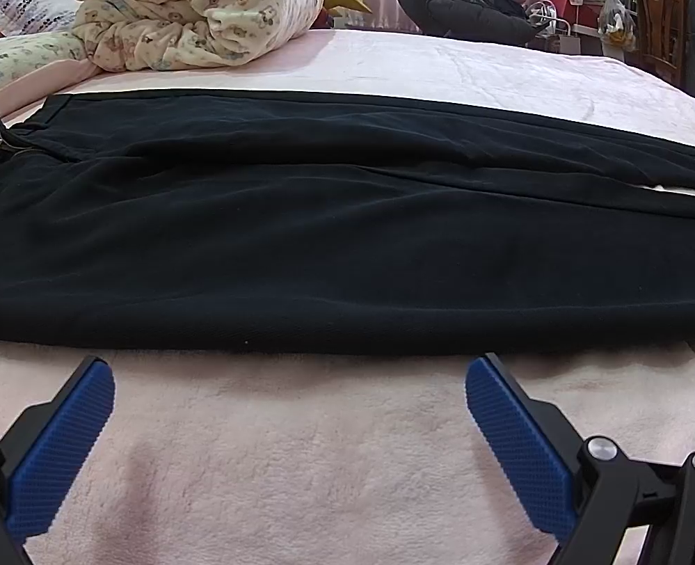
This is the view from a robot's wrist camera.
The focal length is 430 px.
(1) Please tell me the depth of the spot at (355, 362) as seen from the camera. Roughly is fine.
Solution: 15 cm
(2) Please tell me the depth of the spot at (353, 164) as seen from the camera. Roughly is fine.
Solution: 29 cm
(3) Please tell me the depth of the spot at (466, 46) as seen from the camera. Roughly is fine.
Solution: 98 cm
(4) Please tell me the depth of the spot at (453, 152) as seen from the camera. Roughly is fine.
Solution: 31 cm
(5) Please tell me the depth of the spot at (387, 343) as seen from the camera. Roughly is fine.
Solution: 15 cm
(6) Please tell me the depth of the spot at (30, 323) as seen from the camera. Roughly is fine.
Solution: 14 cm
